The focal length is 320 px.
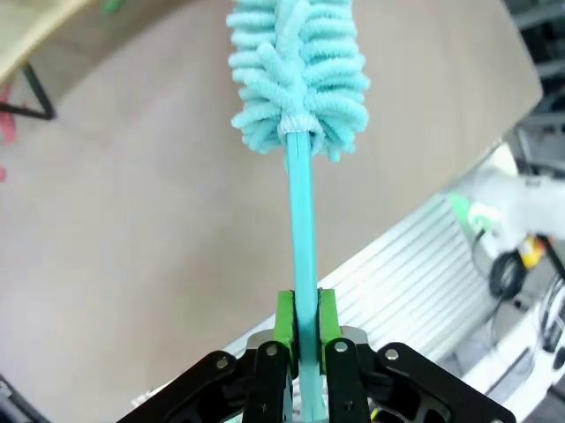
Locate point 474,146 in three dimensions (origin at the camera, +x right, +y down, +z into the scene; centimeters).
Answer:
(32.2, -11.9, 47.2)

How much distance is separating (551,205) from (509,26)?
1.230 feet

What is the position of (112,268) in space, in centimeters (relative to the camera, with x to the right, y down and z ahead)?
(-23.1, 6.9, 38.2)

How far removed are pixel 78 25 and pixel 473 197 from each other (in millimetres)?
803

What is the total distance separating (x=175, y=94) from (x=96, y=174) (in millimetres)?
143

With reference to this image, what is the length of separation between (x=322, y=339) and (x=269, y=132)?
0.094 m

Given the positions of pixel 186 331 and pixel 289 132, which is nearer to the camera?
pixel 289 132

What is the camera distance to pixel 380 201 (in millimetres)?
447

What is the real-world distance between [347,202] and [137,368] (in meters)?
0.400

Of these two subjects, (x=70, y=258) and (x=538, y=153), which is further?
(x=538, y=153)

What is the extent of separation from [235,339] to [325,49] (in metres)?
0.408

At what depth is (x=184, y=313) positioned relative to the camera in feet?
1.358

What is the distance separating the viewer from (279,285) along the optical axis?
436 millimetres

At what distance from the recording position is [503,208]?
1.835 ft

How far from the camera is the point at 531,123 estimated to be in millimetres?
1501

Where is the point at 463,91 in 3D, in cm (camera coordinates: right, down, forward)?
(29.7, -21.0, 45.1)

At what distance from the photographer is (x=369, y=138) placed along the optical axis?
16.83 inches

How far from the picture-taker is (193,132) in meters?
0.377

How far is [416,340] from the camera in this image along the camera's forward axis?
2.280 ft

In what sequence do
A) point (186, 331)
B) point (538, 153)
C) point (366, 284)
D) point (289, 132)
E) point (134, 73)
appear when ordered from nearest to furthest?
point (289, 132) < point (134, 73) < point (186, 331) < point (366, 284) < point (538, 153)

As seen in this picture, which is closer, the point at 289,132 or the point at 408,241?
the point at 289,132

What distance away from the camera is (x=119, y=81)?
1.127 ft

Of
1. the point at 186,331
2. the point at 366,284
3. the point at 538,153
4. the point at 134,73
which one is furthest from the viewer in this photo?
the point at 538,153
